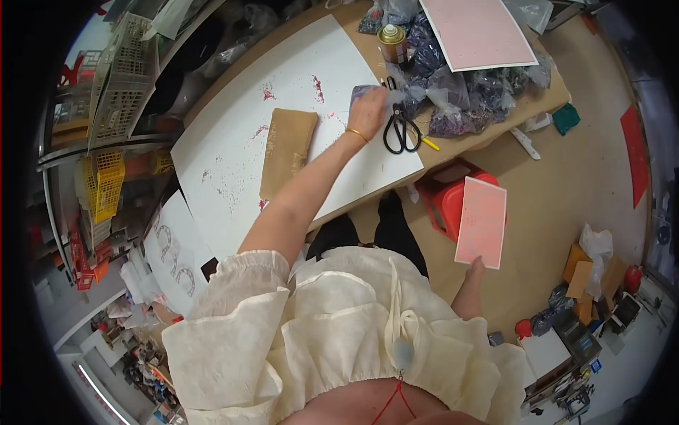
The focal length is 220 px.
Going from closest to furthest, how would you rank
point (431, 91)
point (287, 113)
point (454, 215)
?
point (431, 91), point (287, 113), point (454, 215)

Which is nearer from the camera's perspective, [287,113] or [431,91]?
[431,91]

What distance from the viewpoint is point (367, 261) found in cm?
32.6

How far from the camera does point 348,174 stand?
600 mm

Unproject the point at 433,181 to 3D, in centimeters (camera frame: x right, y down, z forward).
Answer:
(40.0, -18.6, 108.5)

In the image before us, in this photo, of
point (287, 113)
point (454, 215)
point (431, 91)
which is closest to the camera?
point (431, 91)

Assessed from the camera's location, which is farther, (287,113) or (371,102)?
(287,113)

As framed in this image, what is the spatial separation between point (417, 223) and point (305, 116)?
39.19 inches

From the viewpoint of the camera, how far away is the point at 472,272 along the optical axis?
60.6cm

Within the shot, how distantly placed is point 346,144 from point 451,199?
587 millimetres

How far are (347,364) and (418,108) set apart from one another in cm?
56.2

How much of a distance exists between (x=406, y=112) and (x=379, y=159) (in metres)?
0.151

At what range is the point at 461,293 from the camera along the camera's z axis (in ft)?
1.743

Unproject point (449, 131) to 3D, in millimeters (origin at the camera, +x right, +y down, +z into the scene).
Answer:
(239, -222, 495)

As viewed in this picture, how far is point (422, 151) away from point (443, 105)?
15.0 cm

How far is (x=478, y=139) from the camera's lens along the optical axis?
522 mm

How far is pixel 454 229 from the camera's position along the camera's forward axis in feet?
2.790

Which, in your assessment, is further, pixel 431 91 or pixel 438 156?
pixel 438 156

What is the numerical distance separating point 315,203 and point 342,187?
0.832ft

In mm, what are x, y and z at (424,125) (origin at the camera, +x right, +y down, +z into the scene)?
(182, -248, 534)

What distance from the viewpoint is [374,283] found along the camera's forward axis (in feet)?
0.834

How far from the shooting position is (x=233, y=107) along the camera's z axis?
588mm

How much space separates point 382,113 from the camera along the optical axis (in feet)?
1.455
